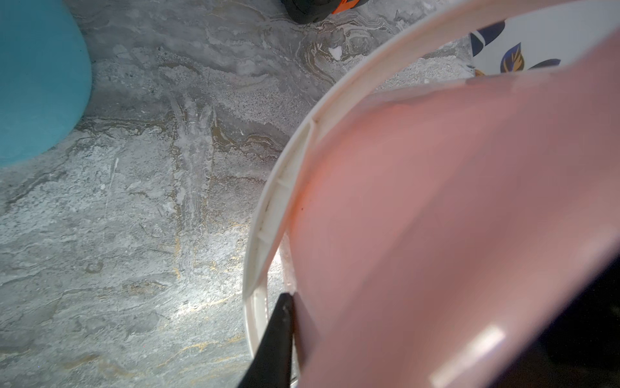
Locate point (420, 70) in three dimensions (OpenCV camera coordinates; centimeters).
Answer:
(18.9, -17.8, 35.9)

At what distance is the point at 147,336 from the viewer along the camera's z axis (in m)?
0.24

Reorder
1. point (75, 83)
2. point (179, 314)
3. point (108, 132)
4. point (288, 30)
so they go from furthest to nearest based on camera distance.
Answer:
point (288, 30) → point (179, 314) → point (108, 132) → point (75, 83)

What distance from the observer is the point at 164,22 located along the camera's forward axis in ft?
0.74

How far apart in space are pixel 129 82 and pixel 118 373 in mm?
284

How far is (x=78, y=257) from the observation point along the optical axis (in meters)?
0.21

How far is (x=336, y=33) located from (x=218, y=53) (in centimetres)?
15.8

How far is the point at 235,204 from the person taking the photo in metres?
0.26

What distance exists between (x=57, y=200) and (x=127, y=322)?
133 millimetres

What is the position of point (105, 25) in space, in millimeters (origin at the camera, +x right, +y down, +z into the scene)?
(-193, -143, 208)

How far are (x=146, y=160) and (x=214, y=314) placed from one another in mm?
182

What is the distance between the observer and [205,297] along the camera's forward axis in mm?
257

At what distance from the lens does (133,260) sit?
229 mm

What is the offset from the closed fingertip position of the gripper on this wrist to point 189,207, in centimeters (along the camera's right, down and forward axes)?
(-13.2, -2.7, 15.0)

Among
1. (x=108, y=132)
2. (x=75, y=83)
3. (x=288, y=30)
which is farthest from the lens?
(x=288, y=30)

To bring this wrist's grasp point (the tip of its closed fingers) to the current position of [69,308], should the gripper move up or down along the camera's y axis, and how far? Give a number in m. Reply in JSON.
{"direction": "down", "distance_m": 0.063}

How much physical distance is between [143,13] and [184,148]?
13.0 cm

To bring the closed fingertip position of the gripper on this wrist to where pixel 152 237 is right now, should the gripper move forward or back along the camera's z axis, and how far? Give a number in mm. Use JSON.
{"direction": "forward", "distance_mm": 139}

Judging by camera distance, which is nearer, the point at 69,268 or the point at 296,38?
the point at 69,268

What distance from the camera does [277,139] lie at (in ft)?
0.90

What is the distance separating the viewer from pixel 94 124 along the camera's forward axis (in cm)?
21.1

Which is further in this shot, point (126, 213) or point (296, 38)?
point (296, 38)

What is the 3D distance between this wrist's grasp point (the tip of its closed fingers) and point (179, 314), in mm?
227

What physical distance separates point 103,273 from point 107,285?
1.3 cm

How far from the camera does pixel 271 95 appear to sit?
27.0cm

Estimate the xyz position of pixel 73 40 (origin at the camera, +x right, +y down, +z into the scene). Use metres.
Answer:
(-0.202, -0.118, 0.188)

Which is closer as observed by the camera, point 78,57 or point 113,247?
point 78,57
